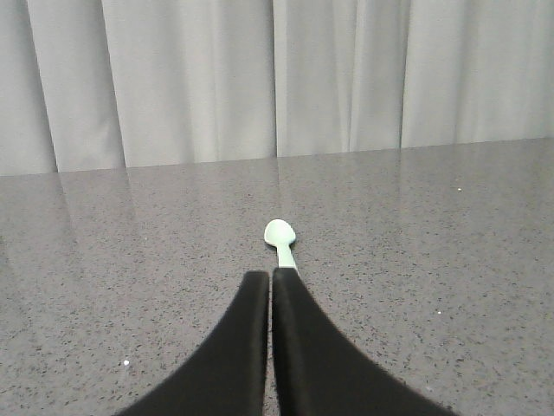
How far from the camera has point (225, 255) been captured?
16.82 inches

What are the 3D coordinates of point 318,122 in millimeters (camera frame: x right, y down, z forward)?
(90, -127, 768)

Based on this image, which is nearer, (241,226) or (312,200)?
(241,226)

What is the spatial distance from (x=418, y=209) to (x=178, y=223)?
0.287 m

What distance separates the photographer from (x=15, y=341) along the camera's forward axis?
0.321 meters

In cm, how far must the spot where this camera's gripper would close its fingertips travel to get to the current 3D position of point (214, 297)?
24.7

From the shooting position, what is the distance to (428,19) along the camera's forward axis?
71.2cm

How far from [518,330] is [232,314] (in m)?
0.284

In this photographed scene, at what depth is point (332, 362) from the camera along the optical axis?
73 millimetres

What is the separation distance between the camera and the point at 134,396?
0.264 metres

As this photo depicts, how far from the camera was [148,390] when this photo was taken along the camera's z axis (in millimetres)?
268

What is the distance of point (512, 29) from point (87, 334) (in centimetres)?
80.6

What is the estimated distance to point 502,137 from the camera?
2.619 ft

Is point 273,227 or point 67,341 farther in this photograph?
point 273,227

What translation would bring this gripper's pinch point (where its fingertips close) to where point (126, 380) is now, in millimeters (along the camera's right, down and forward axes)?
(-91, 90, 156)

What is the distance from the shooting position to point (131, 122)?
0.739 meters

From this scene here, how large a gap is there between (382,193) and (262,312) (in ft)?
1.636

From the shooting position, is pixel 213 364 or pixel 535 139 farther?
pixel 535 139

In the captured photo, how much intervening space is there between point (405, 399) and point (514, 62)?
33.78 inches

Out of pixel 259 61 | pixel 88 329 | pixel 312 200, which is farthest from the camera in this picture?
pixel 259 61

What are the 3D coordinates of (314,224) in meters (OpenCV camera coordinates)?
(0.053, 0.036, 0.488)

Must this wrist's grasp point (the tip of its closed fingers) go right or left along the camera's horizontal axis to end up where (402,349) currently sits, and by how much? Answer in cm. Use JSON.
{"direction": "right", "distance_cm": 9.0}

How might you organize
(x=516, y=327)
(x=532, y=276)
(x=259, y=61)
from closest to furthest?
(x=516, y=327), (x=532, y=276), (x=259, y=61)

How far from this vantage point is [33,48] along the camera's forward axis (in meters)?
0.683

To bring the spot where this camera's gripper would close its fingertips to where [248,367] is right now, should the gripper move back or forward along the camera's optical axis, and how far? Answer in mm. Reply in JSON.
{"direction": "back", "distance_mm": 49}

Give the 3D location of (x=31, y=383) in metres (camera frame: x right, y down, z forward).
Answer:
(-0.154, 0.123, 0.279)

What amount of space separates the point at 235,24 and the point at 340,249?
1.448ft
